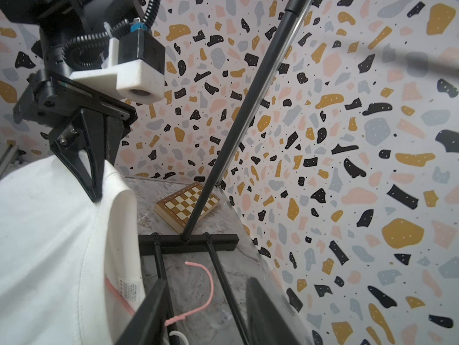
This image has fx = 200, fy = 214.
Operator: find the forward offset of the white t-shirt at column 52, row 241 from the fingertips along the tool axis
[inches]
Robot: roughly 3.2 inches
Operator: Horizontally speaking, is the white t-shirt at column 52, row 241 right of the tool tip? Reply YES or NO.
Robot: NO
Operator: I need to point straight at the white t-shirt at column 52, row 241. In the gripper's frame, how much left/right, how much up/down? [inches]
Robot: left: 5.8 inches, down: 2.1 inches
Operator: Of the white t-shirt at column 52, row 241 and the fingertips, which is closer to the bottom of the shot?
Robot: the fingertips
